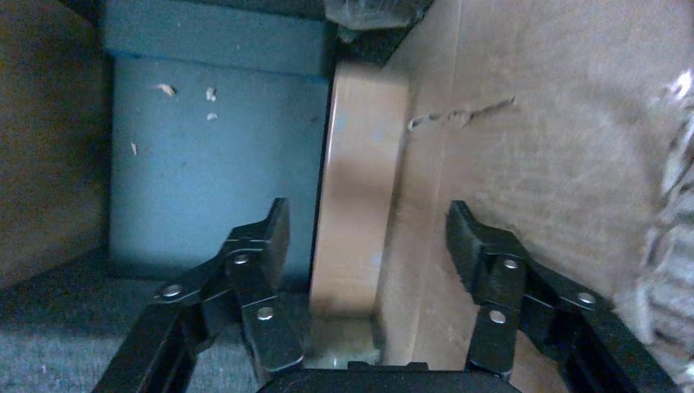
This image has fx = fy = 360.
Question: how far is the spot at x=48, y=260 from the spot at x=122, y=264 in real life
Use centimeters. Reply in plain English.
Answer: A straight line from the spot at x=122, y=264 to the spot at x=48, y=260 would be 4.7 cm long.

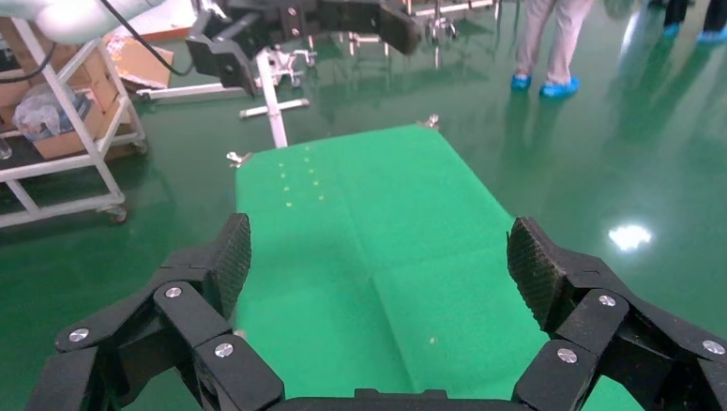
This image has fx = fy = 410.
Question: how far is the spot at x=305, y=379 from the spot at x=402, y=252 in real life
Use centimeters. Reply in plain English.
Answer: A straight line from the spot at x=402, y=252 to the spot at x=305, y=379 would be 27.7 cm long.

